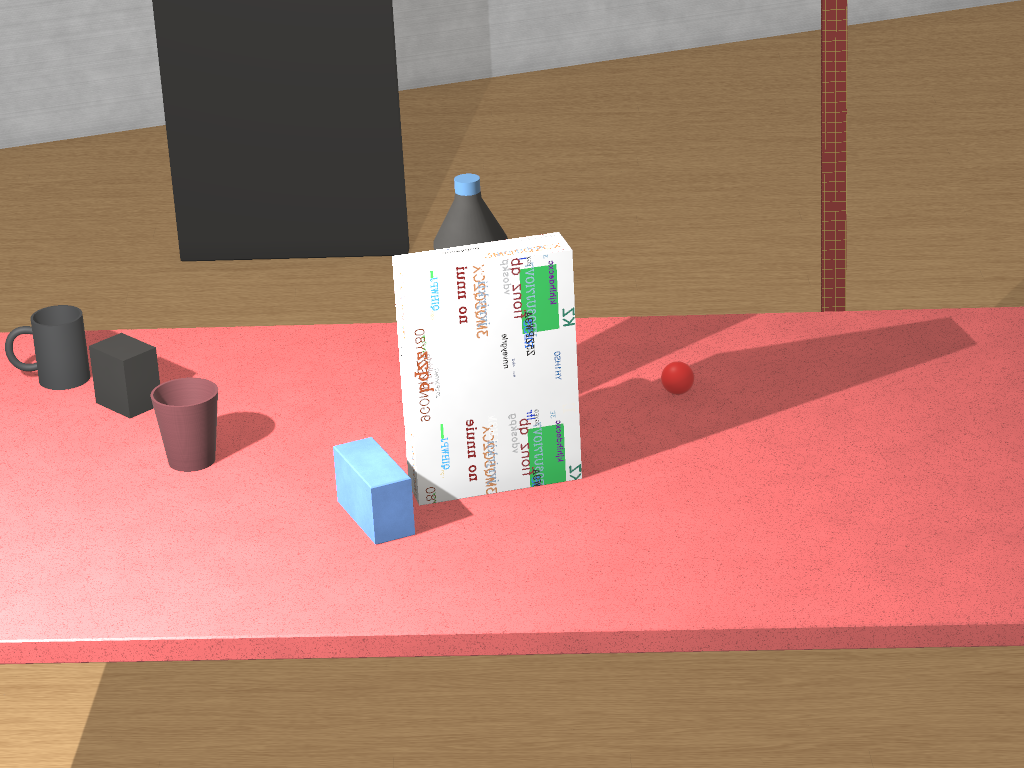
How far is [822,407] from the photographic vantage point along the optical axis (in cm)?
331.5

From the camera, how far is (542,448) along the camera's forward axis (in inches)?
123.91

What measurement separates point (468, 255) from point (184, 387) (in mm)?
429

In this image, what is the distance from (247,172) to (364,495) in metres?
2.793

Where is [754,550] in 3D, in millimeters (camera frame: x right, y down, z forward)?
(266, 182, 3006)

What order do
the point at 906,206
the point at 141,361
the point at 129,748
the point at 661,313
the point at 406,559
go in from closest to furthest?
1. the point at 406,559
2. the point at 141,361
3. the point at 129,748
4. the point at 661,313
5. the point at 906,206

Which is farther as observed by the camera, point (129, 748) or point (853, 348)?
point (129, 748)

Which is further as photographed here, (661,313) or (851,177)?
(851,177)

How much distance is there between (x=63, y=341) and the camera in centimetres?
343.7

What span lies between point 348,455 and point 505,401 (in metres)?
0.188

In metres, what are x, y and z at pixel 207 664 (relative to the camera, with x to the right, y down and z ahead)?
(-0.484, 0.446, 4.361)

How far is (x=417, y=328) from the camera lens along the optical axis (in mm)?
3044

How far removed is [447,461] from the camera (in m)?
3.123

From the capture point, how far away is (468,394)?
3094mm

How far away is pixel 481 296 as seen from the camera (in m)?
3.048

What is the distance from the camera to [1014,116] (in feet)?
21.028

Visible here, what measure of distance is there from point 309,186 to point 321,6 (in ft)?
1.301
